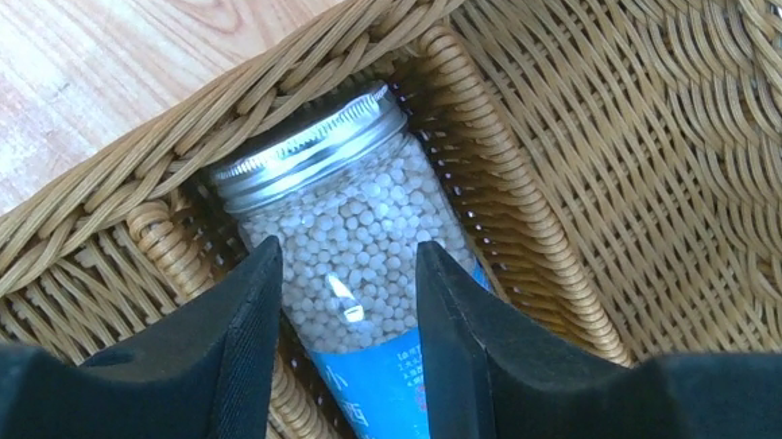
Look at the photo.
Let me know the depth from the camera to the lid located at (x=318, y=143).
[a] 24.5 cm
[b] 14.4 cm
b
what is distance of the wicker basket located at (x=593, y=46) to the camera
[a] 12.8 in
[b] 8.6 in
b
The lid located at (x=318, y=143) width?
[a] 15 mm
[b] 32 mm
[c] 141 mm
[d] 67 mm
a
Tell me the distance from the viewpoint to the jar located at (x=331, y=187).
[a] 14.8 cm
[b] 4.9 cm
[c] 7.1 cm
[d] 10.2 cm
a
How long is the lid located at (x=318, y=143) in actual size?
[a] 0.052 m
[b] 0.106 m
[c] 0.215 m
a
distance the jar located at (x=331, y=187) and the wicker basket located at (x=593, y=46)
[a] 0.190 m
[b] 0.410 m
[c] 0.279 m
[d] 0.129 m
d
